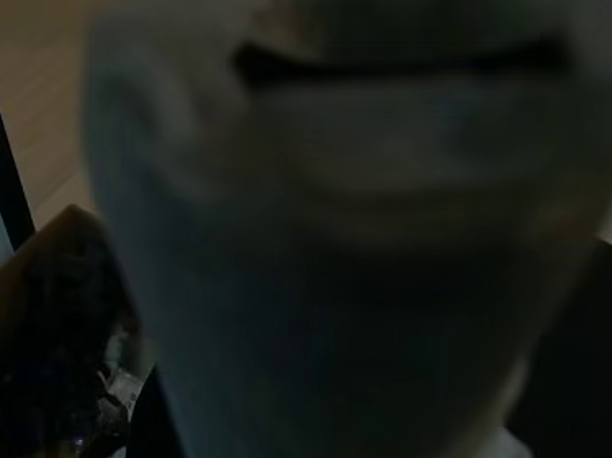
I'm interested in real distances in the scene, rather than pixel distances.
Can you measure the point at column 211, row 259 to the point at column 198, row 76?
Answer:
About 0.9 in apart.
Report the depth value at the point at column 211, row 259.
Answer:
Its depth is about 3.1 in.
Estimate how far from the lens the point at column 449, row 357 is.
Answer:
Close to 3.5 in.
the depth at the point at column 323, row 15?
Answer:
I'd say 3.2 in.
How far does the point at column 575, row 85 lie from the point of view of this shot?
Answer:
That's 3.1 in.
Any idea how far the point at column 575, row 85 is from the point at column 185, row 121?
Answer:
It's about 1.8 in.
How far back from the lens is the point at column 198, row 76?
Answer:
It's roughly 3.0 in from the lens.
